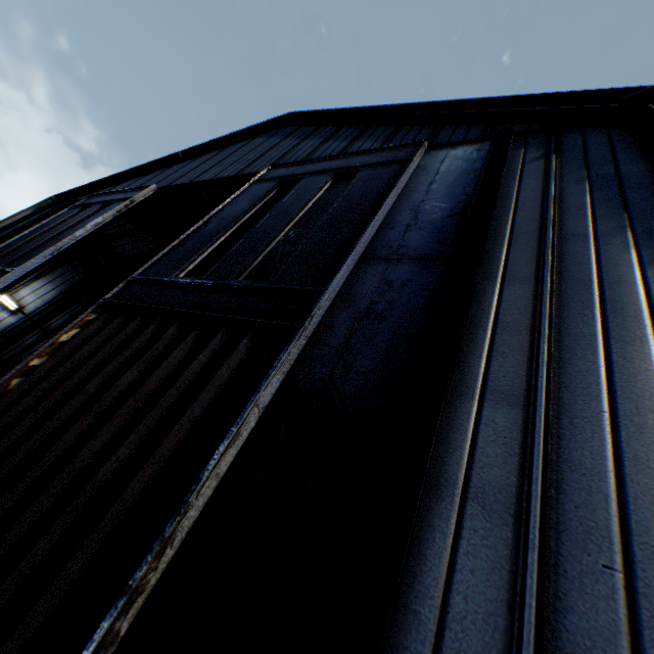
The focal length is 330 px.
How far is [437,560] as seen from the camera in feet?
7.20

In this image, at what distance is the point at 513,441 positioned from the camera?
2.59m

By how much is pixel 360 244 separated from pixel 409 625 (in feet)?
14.4

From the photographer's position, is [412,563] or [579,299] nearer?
[412,563]

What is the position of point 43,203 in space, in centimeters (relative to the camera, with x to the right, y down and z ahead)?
(-1454, -631, 1677)

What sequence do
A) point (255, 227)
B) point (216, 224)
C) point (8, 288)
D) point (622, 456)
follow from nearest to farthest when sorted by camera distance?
1. point (622, 456)
2. point (255, 227)
3. point (216, 224)
4. point (8, 288)

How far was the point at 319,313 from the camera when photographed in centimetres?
426

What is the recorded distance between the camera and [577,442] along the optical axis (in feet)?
8.08

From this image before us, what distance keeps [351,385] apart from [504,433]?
1.43 metres

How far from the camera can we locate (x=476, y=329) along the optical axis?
3.50 m

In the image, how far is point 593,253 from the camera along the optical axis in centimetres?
382

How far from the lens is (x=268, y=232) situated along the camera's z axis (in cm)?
643

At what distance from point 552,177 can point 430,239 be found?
237 cm

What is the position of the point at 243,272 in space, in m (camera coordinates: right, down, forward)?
(-1.42, -0.93, 5.57)

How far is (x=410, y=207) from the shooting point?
584 centimetres

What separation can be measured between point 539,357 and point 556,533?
1502 millimetres

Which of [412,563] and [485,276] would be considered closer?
[412,563]

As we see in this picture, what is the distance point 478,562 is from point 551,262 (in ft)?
11.1

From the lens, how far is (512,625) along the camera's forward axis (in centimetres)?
189

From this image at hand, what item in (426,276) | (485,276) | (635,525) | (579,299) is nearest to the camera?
(635,525)

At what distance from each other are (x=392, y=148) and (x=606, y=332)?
21.8 feet

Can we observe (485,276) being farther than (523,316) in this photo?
Yes

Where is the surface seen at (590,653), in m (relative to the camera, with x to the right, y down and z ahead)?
(1.40, 1.74, 1.74)
